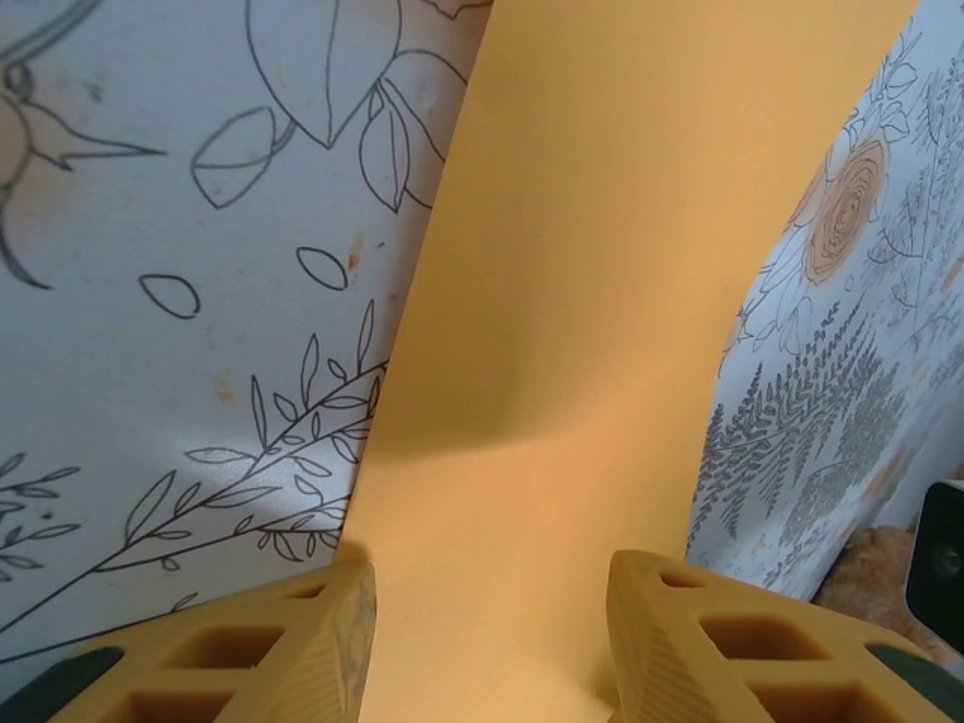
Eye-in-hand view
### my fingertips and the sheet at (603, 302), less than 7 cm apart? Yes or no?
yes

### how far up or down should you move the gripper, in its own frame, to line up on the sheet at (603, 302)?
3.9 cm up

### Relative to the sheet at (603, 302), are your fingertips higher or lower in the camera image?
lower

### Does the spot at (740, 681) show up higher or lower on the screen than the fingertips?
lower

